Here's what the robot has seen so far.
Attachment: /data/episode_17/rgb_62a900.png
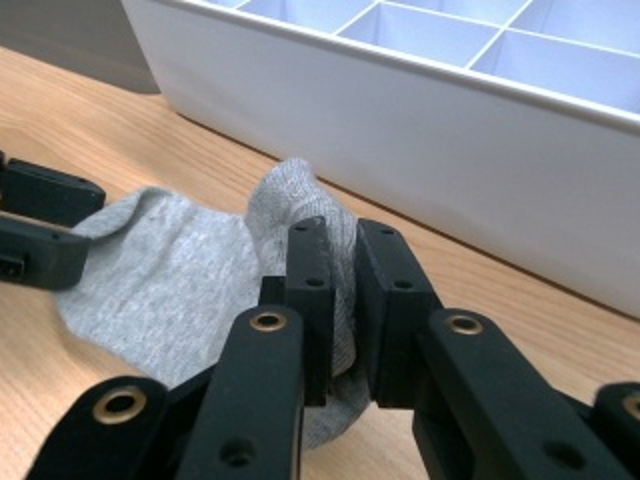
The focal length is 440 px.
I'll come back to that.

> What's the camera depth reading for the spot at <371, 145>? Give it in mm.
The spot at <371, 145> sits about 172 mm away.
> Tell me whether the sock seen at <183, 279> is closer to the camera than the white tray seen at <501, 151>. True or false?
false
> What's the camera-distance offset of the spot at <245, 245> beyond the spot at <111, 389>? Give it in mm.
The gap is 127 mm.
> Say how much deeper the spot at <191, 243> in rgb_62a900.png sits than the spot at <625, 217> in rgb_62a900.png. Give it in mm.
Close to 59 mm.
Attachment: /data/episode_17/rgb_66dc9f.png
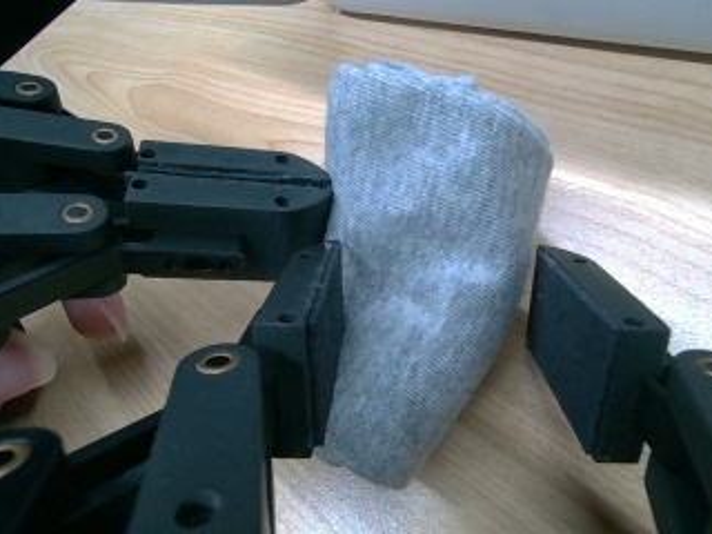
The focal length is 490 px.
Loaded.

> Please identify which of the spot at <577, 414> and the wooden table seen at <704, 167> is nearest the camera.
The spot at <577, 414> is closest.
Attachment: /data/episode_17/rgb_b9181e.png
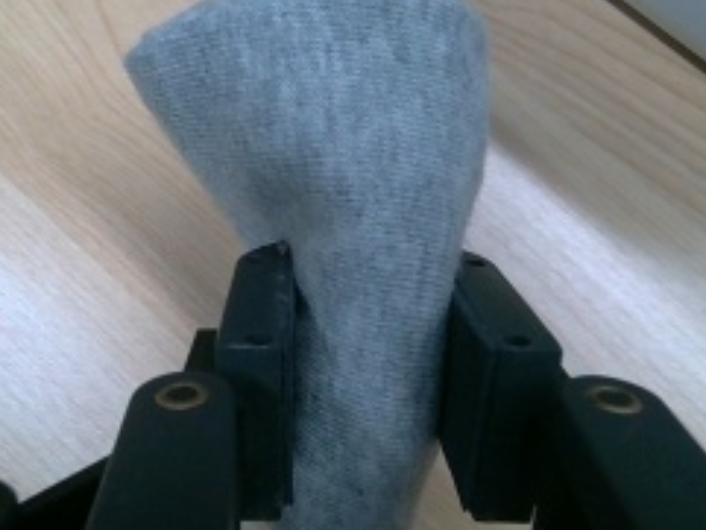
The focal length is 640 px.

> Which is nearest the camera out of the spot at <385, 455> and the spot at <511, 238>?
The spot at <385, 455> is closer to the camera.
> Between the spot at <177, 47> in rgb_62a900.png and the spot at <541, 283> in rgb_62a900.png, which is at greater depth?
The more distant is the spot at <177, 47> in rgb_62a900.png.
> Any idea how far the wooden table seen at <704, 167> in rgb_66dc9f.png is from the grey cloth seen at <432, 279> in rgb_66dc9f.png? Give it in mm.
80 mm
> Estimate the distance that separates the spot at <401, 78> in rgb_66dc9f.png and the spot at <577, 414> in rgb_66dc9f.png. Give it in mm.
approx 62 mm
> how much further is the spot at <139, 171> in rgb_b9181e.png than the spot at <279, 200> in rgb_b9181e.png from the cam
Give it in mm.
By about 48 mm.
